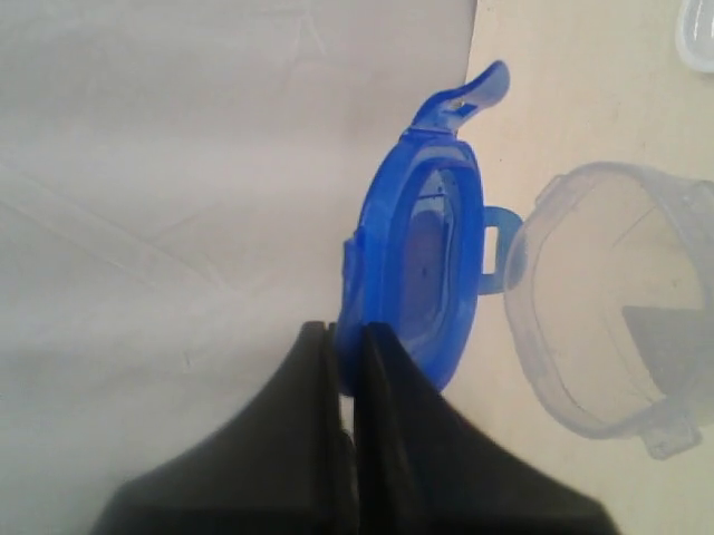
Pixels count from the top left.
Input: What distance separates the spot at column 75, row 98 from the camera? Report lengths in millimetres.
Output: ~484 millimetres
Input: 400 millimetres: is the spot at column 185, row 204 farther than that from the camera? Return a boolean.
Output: True
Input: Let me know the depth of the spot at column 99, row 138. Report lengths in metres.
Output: ~0.494 metres
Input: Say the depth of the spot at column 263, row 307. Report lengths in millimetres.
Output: ~560 millimetres
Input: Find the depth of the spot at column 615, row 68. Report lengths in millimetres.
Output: ~380 millimetres
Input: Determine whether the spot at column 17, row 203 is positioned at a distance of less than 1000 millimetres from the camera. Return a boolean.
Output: True
